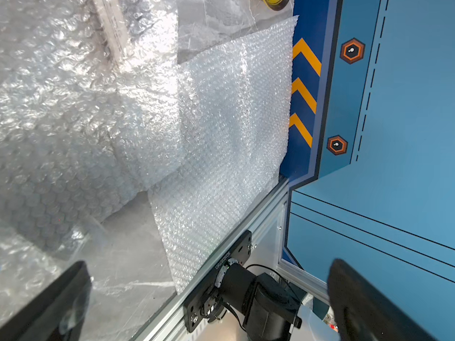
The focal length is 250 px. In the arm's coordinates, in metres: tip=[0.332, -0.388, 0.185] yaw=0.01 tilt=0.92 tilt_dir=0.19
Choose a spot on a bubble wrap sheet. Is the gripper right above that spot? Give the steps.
Bubble wrap sheet: at (236, 80)
Spot straight below the gripper: (45, 162)
Offset right in the picture ≈ 0.256 m
Offset up in the picture ≈ 0.034 m
Picture right, in the arm's axes = (cos(yaw), sin(yaw)) = (cos(0.01), sin(0.01)) = (1.000, 0.010)
Picture up, in the arm's axes = (-sin(yaw), cos(yaw)) = (-0.010, 1.000)
Move = offset right × picture right + offset up × picture up = 0.256 × (1.000, 0.010) + 0.034 × (-0.010, 1.000) = (0.256, 0.037) m
Goal = tip + move = (0.332, -0.388) + (0.256, 0.037) = (0.588, -0.351) m
Length of the move = √(0.256² + 0.037²) = 0.259 m
Lined up (within 0.02 m)? 0.259 ≥ 0.02, so no
